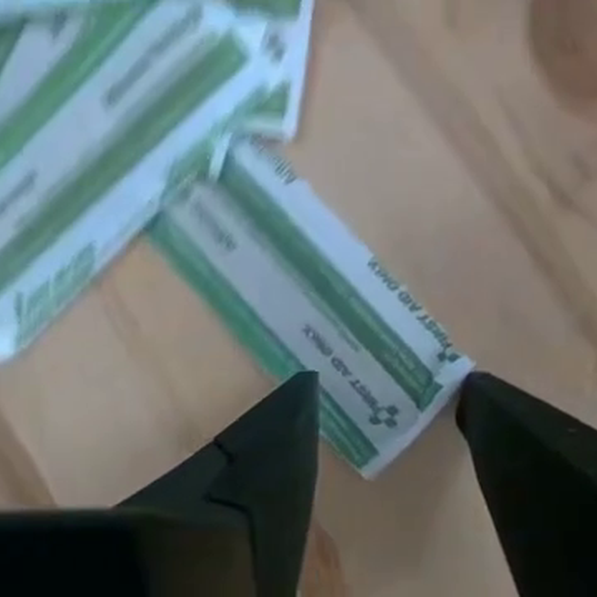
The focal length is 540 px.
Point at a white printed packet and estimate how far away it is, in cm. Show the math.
Pixel: (305, 297)
Edges: (205, 183), (424, 428)
Size in pixels = sqrt((424 - 205)**2 + (428 - 183)**2) = 329 px
True size ~ 7.1 cm
Distance = focal length * true size / size in pixels = 540 * 7.1 / 329 = 11.7 cm
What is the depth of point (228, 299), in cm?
11.9
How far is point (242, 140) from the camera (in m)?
0.117
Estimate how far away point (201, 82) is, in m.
0.117
